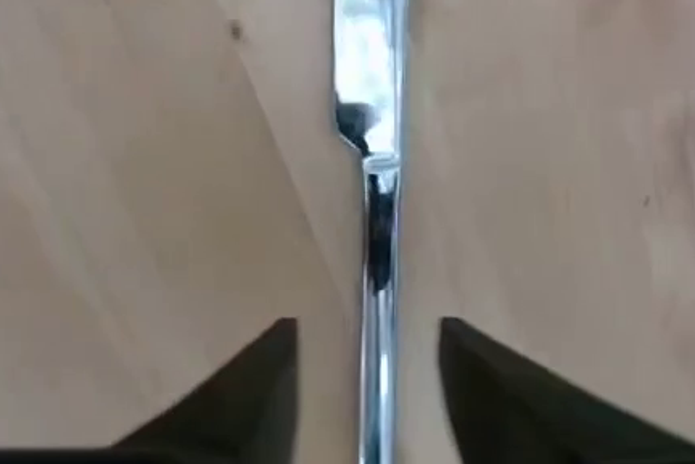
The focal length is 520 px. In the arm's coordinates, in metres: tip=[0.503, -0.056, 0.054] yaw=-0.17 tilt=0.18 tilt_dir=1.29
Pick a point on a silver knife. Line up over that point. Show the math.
Silver knife: pixel (369, 197)
Where the gripper would land: (348, 277)
Error right in the picture ≈ 0.006 m
Error up in the picture ≈ 0.025 m
Picture right, in the arm's axes = (cos(yaw), sin(yaw)) = (cos(-0.17), sin(-0.17)) = (0.986, -0.169)
Picture up, in the arm's axes = (-sin(yaw), cos(yaw)) = (0.169, 0.986)
Move = error right · picture right + error up · picture up = 0.006 · (0.986, -0.169) + 0.025 · (0.169, 0.986) = (0.010, 0.024) m
New position = tip + move = (0.503, -0.056) + (0.010, 0.024) = (0.513, -0.032) m
Distance to move = √(0.010² + 0.024²) = 0.026 m
Lined up to begin with (within 0.02 m)? 0.026 ≥ 0.02, so no
